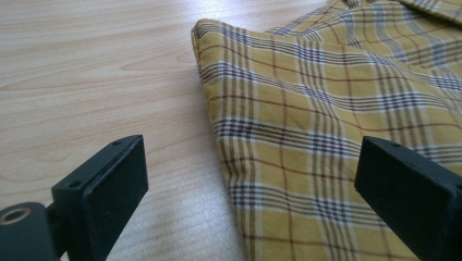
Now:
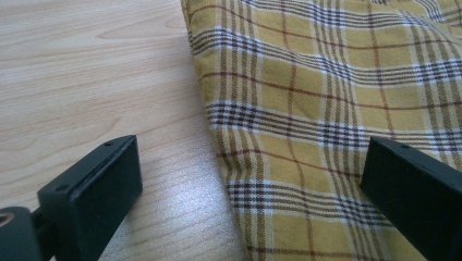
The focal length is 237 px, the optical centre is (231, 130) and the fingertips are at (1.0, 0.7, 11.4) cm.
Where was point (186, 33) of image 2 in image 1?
[196, 66]
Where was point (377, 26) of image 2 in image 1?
[349, 64]
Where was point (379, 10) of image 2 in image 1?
[351, 51]
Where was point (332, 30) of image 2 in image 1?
[314, 66]
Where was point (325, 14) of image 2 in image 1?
[307, 53]
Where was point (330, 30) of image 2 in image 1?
[312, 66]
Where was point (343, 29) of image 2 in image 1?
[322, 65]
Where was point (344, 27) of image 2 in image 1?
[323, 63]
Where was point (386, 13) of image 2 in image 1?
[356, 54]
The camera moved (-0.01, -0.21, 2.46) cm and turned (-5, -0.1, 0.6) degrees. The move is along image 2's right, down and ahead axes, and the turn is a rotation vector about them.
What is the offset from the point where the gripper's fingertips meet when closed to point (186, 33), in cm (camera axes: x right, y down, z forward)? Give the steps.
Same point in image 1: (196, 66)
Lens distortion: small
Without the rotation = (196, 66) rotated by (5, 0.1, -0.6) degrees = (195, 44)
Shift in y = 44 - 33 = 11 px
Pixels from centre = 44 - 130 = -86 px
Depth = (focal length * move down - pixels from centre * move ahead) / shift = (237 * (-0.21) - (-86) * 2.46) / 11 = (-49.77 - (-211.56)) / 11 = 161.79 / 11 = 14.7 cm
Right of the camera = (x - centre x) * depth / focal length = (186 - 231) * 14.7 / 237 = -2.8 cm
Down from the camera = (y - centre y) * depth / focal length = (33 - 130) * 14.7 / 237 = -6.0 cm
From the fingertips = (right, down, depth) - fingertips = (-2.8, -6.0, 14.7) - (1.0, 0.7, 11.4) = (-3.8, -6.7, 3.3) cm
Between the fingers? no
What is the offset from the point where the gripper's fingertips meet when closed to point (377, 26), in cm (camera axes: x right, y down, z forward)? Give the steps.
Same point in image 1: (349, 64)
Lens distortion: small
Without the rotation = (349, 64) rotated by (5, 0.1, -0.6) degrees = (352, 40)
Shift in x = 352 - 377 = -25 px
Pixels from centre = 352 - 231 = 121 px
Depth = (focal length * move right - pixels from centre * move ahead) / shift = (237 * (-0.01) - 121 * 2.46) / (-25) = (-2.37 - 297.66) / (-25) = -300.03 / (-25) = 12.0 cm
Right of the camera = (x - centre x) * depth / focal length = (377 - 231) * 12.0 / 237 = 7.4 cm
Down from the camera = (y - centre y) * depth / focal length = (26 - 130) * 12.0 / 237 = -5.3 cm
From the fingertips = (right, down, depth) - fingertips = (7.4, -5.3, 12.0) - (1.0, 0.7, 11.4) = (6.4, -6.0, 0.6) cm
Between the fingers? no
